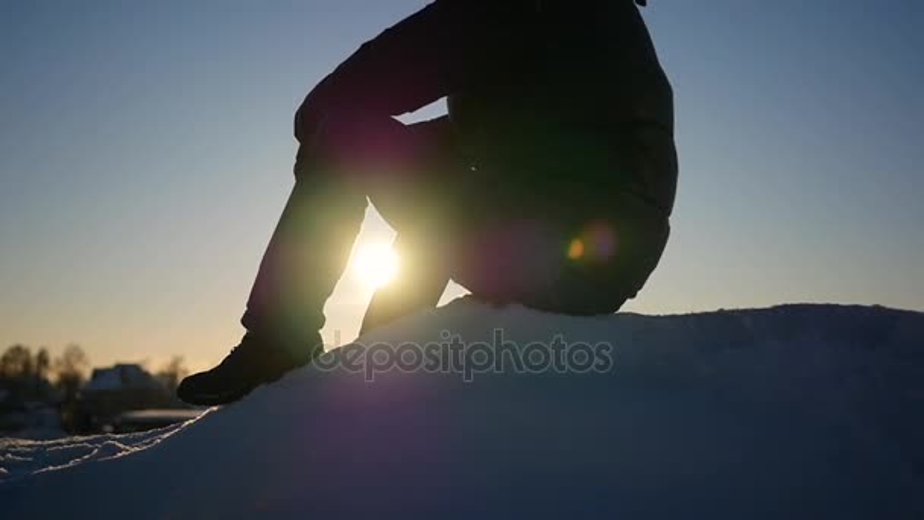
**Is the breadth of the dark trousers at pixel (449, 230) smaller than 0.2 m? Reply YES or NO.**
NO

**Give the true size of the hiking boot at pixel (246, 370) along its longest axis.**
0.30 m

